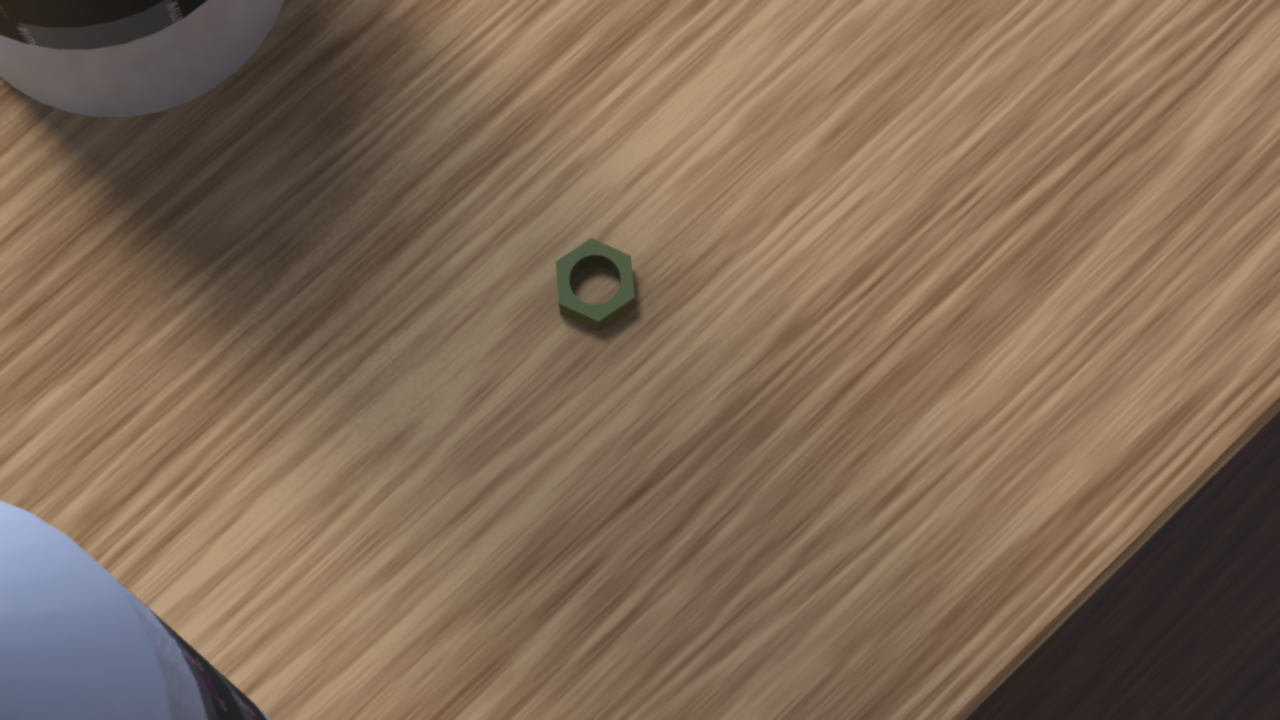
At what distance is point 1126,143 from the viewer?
56.7 cm

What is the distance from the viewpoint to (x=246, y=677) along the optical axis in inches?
21.12

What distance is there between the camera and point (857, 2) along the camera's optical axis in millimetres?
575

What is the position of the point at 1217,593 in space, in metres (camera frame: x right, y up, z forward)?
(0.281, -0.113, 1.262)

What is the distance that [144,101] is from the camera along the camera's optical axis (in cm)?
56.1

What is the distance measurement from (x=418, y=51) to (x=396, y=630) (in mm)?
128

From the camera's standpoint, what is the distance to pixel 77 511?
54.5 cm

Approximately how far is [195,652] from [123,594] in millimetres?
71

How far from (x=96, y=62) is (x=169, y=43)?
0.015 metres

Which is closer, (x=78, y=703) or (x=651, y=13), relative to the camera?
(x=78, y=703)

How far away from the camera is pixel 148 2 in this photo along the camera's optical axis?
0.516 meters

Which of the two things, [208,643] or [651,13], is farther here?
[651,13]

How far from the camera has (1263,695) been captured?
1250 millimetres

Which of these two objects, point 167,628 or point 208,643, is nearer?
point 167,628

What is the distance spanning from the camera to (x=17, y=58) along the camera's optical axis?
54.2 cm

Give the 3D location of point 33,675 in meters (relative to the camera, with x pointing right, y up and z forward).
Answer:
(-0.075, -0.039, 0.323)

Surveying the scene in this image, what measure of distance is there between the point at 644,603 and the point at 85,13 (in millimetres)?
165
